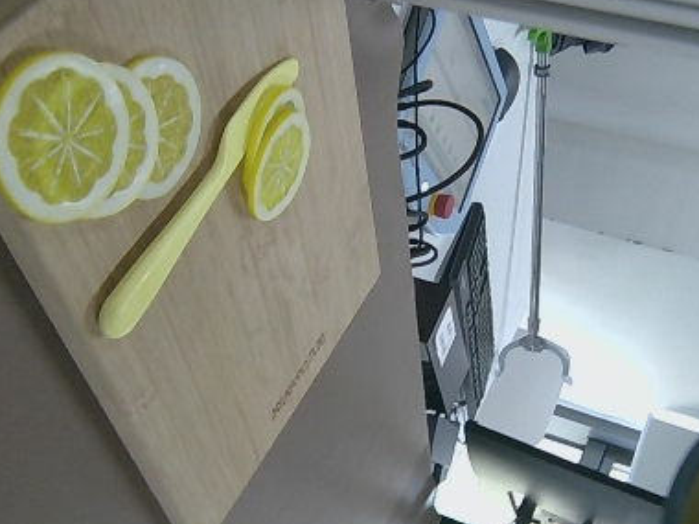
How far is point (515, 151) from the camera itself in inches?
53.87

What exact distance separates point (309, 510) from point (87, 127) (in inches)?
17.67

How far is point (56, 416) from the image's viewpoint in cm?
38.4

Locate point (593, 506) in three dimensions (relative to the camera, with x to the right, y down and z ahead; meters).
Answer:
(0.292, 0.294, 0.990)

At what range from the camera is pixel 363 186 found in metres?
0.573

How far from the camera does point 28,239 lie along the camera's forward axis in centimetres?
32.2

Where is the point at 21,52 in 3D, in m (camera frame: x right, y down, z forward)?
(-0.106, -0.068, 0.297)

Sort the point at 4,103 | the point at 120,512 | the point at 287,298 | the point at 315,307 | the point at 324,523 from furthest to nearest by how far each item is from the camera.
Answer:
1. the point at 324,523
2. the point at 315,307
3. the point at 287,298
4. the point at 120,512
5. the point at 4,103

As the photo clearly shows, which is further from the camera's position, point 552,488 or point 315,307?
point 552,488

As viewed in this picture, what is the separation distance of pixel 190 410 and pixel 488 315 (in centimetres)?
100.0

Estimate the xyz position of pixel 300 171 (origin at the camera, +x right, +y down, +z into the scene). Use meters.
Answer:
(-0.026, -0.049, 0.474)

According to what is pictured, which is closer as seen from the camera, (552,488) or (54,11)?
(54,11)

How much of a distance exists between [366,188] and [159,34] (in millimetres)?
243

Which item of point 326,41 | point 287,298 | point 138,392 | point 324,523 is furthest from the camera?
point 324,523

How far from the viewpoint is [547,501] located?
3.511ft

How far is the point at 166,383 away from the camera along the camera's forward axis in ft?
1.387

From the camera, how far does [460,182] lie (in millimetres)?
1019

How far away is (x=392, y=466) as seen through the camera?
868 millimetres

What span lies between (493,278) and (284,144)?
1029 mm

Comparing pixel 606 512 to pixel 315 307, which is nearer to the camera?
pixel 315 307

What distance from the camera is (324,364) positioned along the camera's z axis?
637mm

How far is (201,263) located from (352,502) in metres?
0.428

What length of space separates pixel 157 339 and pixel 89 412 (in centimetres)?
4.5
